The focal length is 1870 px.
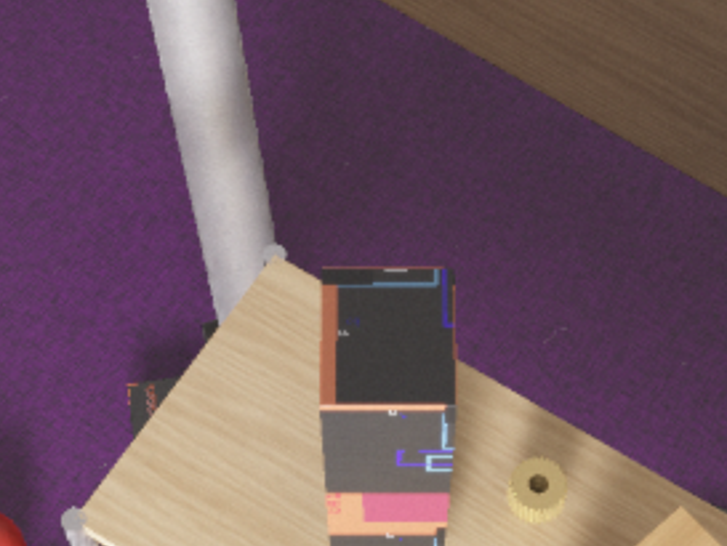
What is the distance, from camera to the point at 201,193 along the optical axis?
4.357 feet

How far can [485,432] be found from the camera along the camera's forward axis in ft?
3.481

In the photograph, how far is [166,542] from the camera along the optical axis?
1033mm

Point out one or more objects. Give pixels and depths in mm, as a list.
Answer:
- gear (541, 480): 1033 mm

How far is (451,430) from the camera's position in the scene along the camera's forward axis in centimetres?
87.9

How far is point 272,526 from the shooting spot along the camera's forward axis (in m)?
1.036

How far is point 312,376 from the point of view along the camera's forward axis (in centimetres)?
107.8

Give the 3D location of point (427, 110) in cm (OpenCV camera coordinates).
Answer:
(6.0, -15.2, 175.8)

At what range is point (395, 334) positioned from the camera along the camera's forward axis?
0.871 metres

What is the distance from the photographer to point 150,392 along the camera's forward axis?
1592 millimetres
